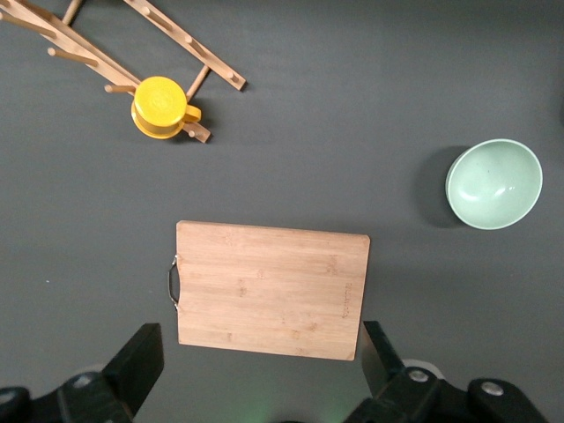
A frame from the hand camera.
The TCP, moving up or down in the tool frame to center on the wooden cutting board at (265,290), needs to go 11 centimeters down.
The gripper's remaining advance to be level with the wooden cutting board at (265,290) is 43 centimeters.
